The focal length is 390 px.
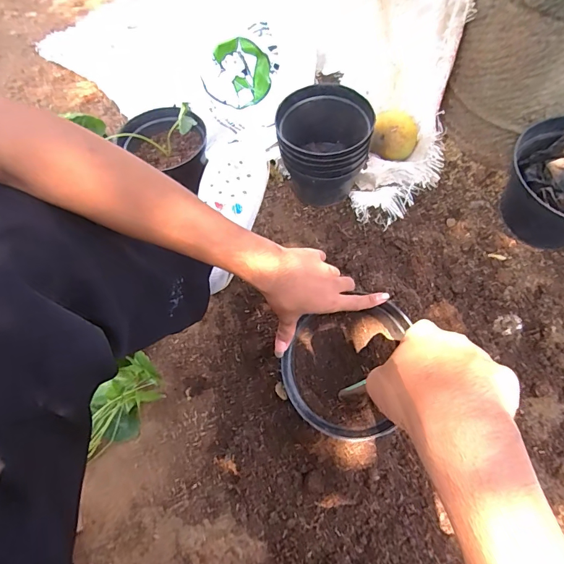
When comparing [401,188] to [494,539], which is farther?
[401,188]

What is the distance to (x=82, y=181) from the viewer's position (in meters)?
0.28

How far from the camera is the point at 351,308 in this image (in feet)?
1.58

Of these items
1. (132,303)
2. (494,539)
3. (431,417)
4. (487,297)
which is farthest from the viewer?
(487,297)

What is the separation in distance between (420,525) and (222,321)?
0.43 meters

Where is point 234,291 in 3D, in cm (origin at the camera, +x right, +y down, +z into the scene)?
(-8.8, 1.5, 73.9)

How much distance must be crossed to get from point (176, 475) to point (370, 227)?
0.55 m

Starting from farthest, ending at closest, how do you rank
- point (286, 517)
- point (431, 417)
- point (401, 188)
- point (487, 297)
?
1. point (401, 188)
2. point (487, 297)
3. point (286, 517)
4. point (431, 417)

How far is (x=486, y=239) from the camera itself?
760mm

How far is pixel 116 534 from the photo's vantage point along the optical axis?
1.924 feet

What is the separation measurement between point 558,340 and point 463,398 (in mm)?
601

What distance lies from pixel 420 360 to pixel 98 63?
1.31 metres

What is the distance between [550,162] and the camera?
0.70 metres

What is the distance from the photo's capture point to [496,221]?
2.534 ft

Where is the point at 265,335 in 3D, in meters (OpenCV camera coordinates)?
(-0.026, 0.084, 0.639)

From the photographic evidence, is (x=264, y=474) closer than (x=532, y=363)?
Yes

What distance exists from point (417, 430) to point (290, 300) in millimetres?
224

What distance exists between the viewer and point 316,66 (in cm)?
95.8

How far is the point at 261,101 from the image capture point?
916 millimetres

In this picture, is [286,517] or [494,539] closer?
[494,539]

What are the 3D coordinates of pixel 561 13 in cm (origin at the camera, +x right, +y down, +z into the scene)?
(45.0, -43.3, 57.4)

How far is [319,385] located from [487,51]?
69.2 centimetres

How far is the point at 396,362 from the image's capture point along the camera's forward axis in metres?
0.26
